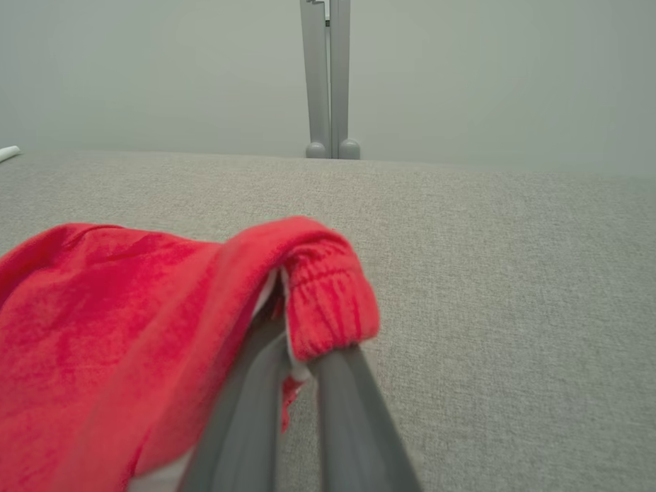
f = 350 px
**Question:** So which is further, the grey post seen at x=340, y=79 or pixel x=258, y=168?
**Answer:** the grey post seen at x=340, y=79

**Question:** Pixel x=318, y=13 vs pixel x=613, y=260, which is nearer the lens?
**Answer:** pixel x=613, y=260

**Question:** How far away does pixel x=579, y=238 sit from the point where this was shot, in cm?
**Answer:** about 26 cm

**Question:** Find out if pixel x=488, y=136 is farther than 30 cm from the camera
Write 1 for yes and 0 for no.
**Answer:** 1

